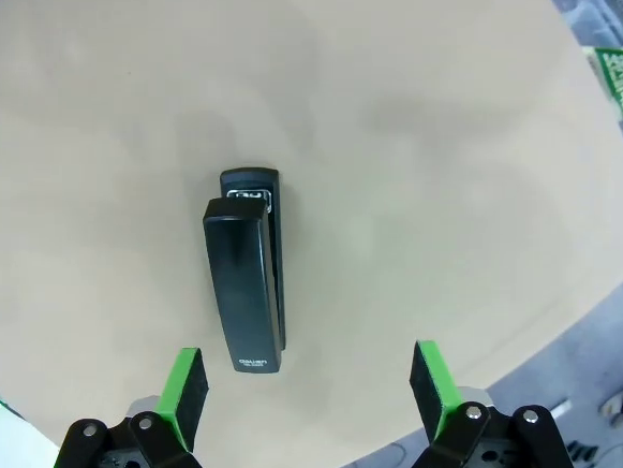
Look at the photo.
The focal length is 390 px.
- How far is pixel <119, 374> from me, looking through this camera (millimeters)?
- 275 millimeters
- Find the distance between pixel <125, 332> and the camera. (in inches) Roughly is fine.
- 10 inches
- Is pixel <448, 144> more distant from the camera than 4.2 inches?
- Yes
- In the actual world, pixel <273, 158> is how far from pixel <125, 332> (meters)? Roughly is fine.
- 0.17 meters
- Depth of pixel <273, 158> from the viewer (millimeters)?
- 211 millimeters
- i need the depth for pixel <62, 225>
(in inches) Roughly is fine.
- 9 inches
